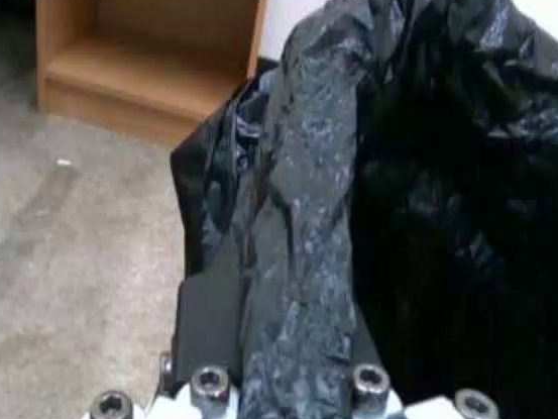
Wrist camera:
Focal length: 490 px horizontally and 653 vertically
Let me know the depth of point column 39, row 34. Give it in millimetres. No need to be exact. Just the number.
849
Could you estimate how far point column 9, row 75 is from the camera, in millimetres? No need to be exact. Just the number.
968
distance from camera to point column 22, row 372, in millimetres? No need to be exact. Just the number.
502
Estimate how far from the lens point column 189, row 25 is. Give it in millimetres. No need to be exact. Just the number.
1144
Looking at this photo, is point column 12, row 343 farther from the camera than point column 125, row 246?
no
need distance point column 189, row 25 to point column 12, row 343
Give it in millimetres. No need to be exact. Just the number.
761
